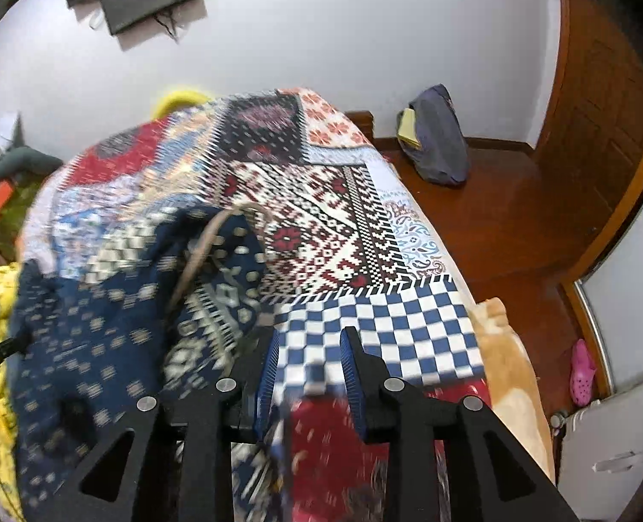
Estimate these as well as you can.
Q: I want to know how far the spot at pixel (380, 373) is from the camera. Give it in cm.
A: 8.5 centimetres.
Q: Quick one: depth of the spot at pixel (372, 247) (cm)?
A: 29.3 centimetres.
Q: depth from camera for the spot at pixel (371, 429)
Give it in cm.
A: 6.2 centimetres.
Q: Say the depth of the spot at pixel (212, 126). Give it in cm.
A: 37.7 centimetres.
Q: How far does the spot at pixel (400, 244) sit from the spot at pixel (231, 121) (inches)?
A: 13.3 inches.
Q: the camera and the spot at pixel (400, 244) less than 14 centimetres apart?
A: Nope.
